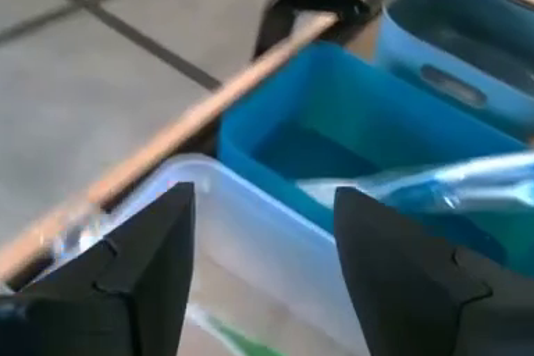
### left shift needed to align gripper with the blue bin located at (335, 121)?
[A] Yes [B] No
[B]

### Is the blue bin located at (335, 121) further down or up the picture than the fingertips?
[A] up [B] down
[A]

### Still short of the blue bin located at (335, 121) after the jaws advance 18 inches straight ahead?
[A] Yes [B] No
[B]

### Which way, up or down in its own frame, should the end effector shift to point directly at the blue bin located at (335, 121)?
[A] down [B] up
[A]

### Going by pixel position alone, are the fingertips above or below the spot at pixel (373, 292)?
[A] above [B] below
[A]

